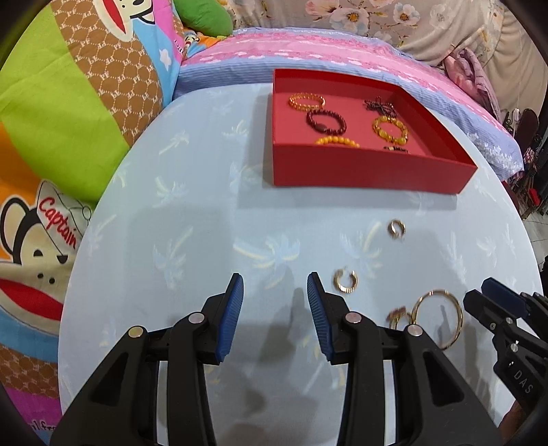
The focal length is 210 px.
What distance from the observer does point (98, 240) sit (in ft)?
0.535

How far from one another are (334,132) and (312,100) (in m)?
0.108

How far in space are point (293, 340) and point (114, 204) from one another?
0.225 meters

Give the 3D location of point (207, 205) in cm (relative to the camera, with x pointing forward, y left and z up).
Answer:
(18.6, 6.1, 1.6)

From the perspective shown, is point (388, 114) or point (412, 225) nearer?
point (412, 225)

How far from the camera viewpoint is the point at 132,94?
0.232 meters

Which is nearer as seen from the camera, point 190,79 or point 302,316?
point 302,316

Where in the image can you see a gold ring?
(398, 317)

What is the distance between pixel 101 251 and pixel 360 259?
0.241m

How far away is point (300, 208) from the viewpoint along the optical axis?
0.184 metres

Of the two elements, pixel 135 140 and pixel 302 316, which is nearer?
pixel 302 316

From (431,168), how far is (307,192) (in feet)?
0.437

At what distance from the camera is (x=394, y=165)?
165mm

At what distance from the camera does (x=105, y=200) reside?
0.193m

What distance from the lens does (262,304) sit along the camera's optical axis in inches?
5.47

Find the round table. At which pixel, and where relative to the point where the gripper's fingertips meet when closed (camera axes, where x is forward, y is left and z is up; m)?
[206, 223], offset (0.045, 0.059, 0.034)

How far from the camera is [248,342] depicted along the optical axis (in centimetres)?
12.4

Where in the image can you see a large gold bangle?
(437, 317)

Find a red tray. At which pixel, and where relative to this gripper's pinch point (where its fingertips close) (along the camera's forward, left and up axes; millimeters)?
(369,169), offset (41, -86, 83)

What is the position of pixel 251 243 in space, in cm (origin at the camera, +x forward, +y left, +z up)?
(16.6, 1.8, -1.6)

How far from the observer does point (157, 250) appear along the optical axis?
0.525 feet
